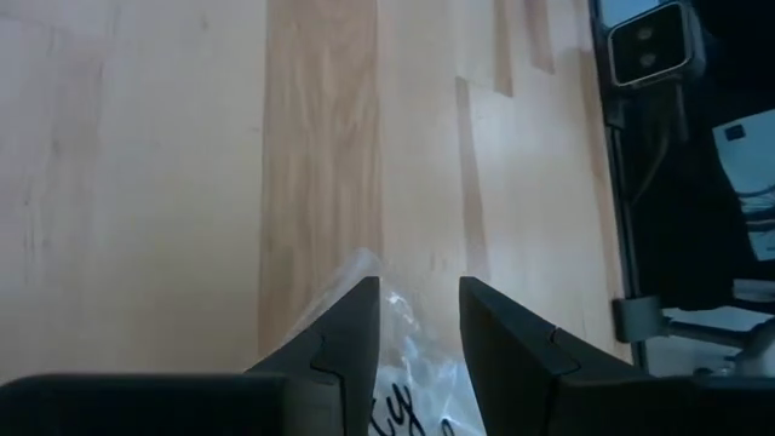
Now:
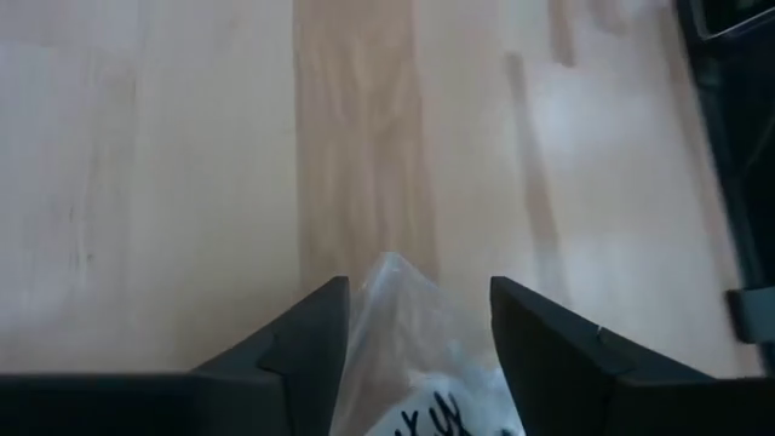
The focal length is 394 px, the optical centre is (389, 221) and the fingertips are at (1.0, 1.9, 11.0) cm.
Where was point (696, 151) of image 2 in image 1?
[600, 178]
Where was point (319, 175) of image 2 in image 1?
[282, 174]
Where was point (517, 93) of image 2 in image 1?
[462, 113]
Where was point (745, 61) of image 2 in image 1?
[642, 106]
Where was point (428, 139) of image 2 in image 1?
[383, 148]
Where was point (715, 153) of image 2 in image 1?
[612, 180]
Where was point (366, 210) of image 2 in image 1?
[323, 209]
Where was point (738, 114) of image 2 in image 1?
[634, 151]
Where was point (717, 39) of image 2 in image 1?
[624, 87]
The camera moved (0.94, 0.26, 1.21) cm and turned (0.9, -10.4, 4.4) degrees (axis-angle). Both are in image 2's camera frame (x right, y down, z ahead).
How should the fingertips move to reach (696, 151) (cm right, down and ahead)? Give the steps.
In image 1: (600, 178)
Lens distortion: small
Corrected for the turn = (600, 178) rotated by (-0.9, 10.4, -4.4) degrees = (698, 158)
Disparity in y = 158 - 151 = 7 px, too small to triangulate
Depth by eye ~ 21.6 cm
Right of the camera ~ 17.1 cm
Down from the camera ~ -3.9 cm
Offset = (right, down, depth) - fingertips = (17.1, -3.9, 21.6) - (1.0, 1.9, 11.0) = (16.1, -5.8, 10.6) cm
Between the fingers? no
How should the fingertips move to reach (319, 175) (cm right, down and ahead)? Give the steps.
In image 1: (282, 174)
Lens distortion: small
Corrected for the turn = (282, 174) rotated by (-0.9, 10.4, -4.4) degrees = (353, 187)
Disparity in x = 353 - 319 = 34 px
Pixels from centre = 353 - 389 = -36 px
Depth = (focal length * move right - pixels from centre * move ahead) / disparity = (394 * 0.94 - (-36) * 1.21) / 34 = (370.36 - (-43.56)) / 34 = 413.92 / 34 = 12.2 cm
Right of the camera = (x - centre x) * depth / focal length = (319 - 389) * 12.2 / 394 = -2.2 cm
Down from the camera = (y - centre y) * depth / focal length = (175 - 221) * 12.2 / 394 = -1.4 cm
Offset = (right, down, depth) - fingertips = (-2.2, -1.4, 12.2) - (1.0, 1.9, 11.0) = (-3.2, -3.3, 1.2) cm
Between the fingers? no
